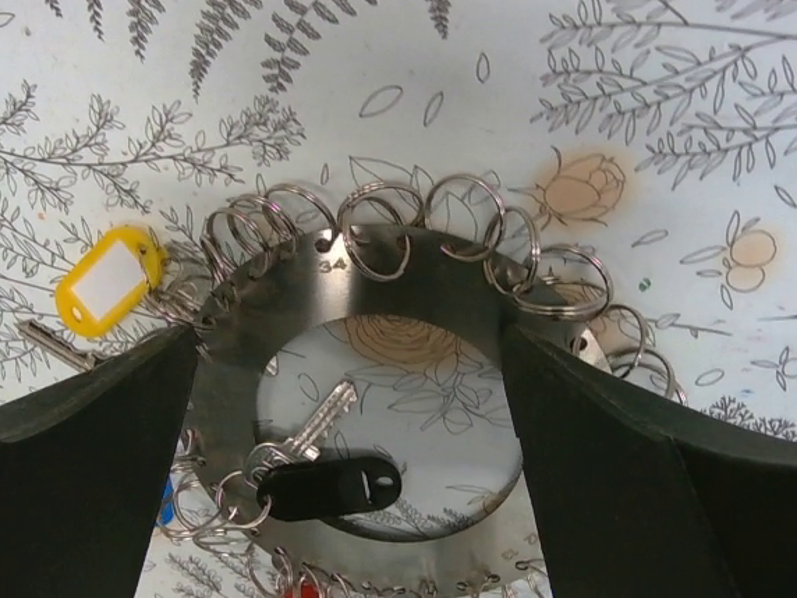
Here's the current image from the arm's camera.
<question>Of the yellow tag at column 107, row 283 or the black key at column 321, row 489, which one would someone be wrong to call the one on the left in this photo?</question>
<answer>the black key</answer>
<question>Suppose someone at the camera is told the yellow tag at column 107, row 283 is leftward of the black key at column 321, row 489. Were they told the truth?</question>
<answer>yes</answer>
